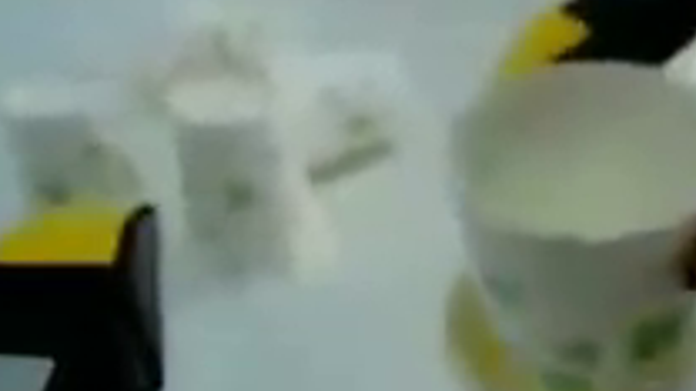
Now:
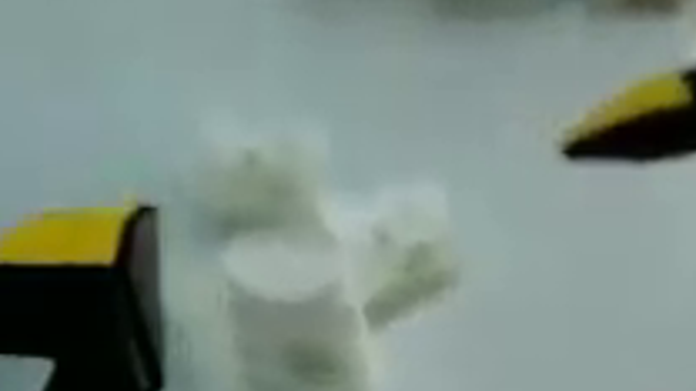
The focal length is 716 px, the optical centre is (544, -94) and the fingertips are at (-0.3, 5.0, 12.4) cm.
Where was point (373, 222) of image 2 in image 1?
[324, 87]
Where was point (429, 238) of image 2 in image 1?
[378, 108]
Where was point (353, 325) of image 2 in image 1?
[283, 162]
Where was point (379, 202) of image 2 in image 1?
[330, 64]
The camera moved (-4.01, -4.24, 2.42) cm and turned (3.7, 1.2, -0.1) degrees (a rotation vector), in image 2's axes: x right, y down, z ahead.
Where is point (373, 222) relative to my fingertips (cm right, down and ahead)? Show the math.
Match in image 1: (324, 87)
Lens distortion: too large to triangulate
Estimated depth: about 32.6 cm
Right of the camera: about -8.6 cm
Down from the camera: about 15.9 cm
From the fingertips = (right, down, depth) - fingertips = (-8.6, 15.9, 32.6) - (-0.3, 5.0, 12.4) = (-8.3, 10.9, 20.2) cm
Would closing now pinch that exact spot? no
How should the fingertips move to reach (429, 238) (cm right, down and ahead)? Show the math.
Match in image 1: (378, 108)
Lens distortion: too large to triangulate
Estimated depth: about 34.4 cm
Right of the camera: about -6.1 cm
Down from the camera: about 17.5 cm
From the fingertips = (right, down, depth) - fingertips = (-6.1, 17.5, 34.4) - (-0.3, 5.0, 12.4) = (-5.8, 12.5, 22.0) cm
Would closing now pinch that exact spot? no
